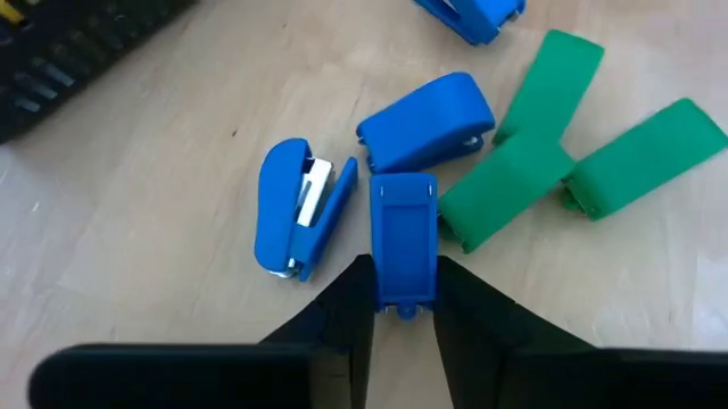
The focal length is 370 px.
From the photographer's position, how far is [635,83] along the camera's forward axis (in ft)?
0.422

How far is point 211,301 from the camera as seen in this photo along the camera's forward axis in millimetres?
114

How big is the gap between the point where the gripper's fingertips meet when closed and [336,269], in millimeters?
21

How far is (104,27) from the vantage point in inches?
4.93

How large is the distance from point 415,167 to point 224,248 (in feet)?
0.218

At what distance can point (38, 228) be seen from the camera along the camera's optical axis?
12.3 cm

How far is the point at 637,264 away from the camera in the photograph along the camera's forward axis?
0.113 metres

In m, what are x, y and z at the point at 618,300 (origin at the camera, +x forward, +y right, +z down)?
(0.110, 0.076, 0.028)

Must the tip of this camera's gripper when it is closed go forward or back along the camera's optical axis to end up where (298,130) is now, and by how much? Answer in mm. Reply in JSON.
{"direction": "forward", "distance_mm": 19}

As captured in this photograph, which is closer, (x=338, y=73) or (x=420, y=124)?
(x=420, y=124)

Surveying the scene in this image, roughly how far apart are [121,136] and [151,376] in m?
0.124

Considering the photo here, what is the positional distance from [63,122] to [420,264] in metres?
0.139

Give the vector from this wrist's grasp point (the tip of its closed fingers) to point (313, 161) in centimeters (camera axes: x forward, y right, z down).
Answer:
(0.6, -2.7, -3.4)

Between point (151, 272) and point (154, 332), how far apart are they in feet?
0.062

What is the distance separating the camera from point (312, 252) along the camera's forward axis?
0.107m

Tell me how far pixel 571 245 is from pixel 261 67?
124mm

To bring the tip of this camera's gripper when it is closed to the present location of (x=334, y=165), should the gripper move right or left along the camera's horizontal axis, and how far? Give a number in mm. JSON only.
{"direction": "left", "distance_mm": 21}

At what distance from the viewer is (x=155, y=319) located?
113 mm

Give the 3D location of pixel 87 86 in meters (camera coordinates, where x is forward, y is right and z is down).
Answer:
(0.137, -0.105, -0.046)

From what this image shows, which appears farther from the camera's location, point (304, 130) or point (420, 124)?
point (304, 130)

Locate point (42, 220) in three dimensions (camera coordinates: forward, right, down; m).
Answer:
(0.123, -0.110, 0.004)

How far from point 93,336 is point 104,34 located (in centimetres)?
10.2

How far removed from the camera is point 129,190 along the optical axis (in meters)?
0.125

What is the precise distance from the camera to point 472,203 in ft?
0.329
